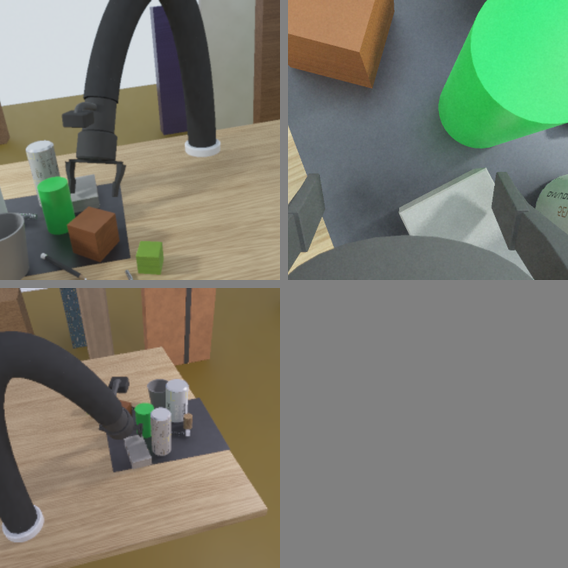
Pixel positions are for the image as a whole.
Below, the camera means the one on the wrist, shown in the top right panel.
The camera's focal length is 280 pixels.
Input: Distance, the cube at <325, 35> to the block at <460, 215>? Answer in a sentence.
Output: The distance separating the cube at <325, 35> and the block at <460, 215> is roughly 0.112 m.
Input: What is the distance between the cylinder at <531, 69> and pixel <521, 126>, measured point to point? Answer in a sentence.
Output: The distance from the cylinder at <531, 69> to pixel <521, 126> is 0.021 m.
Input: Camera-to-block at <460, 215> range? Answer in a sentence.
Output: The distance between the lens and the block at <460, 215> is 0.152 m.
